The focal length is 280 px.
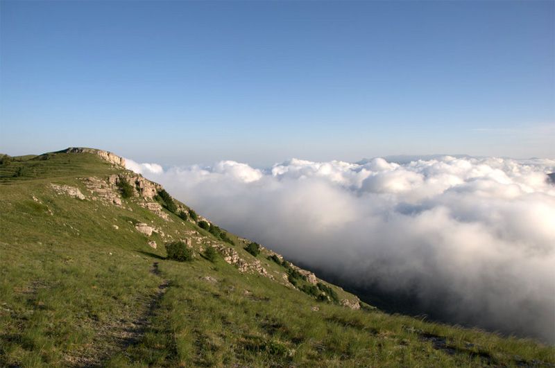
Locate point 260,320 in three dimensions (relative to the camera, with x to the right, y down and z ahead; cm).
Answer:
(-80, 640, 1303)

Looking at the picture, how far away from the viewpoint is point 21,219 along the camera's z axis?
3269 centimetres

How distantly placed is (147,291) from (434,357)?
49.0 ft

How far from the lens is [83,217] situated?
139 ft

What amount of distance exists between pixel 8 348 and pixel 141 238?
43538 millimetres

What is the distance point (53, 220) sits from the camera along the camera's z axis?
36.8m

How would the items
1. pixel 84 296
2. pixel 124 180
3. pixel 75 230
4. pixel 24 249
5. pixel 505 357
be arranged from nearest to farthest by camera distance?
pixel 505 357 → pixel 84 296 → pixel 24 249 → pixel 75 230 → pixel 124 180

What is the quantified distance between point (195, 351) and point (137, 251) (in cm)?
3532

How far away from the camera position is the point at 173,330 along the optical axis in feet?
35.3

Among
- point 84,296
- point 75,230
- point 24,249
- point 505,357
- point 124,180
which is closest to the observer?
point 505,357

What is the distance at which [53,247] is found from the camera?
87.6 feet

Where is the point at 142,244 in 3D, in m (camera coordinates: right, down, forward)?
(-22.31, 10.09, 45.97)

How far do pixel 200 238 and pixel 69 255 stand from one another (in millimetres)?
49876

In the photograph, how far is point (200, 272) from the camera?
28.6 m

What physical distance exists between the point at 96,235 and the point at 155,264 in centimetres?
1759

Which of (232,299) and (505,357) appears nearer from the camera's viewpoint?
(505,357)

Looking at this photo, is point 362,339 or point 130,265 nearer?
point 362,339

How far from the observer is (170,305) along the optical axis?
46.0ft

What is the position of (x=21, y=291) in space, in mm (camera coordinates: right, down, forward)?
(-12576, 5290, 13680)

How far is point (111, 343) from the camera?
9.81m

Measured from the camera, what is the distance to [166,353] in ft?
29.7

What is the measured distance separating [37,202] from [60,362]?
41.1 meters

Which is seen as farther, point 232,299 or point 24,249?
point 24,249
